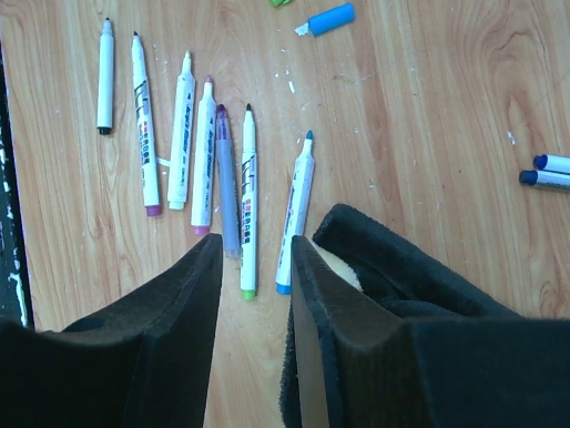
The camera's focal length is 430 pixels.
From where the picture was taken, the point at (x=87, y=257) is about 309 mm away.
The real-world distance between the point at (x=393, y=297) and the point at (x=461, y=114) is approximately 131 mm.
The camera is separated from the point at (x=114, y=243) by 308 mm.
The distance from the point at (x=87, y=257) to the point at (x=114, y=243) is 23 mm.
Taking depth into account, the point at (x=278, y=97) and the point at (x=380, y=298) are 152 mm apart.
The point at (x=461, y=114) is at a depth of 291 mm.
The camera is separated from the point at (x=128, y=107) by 305 mm.
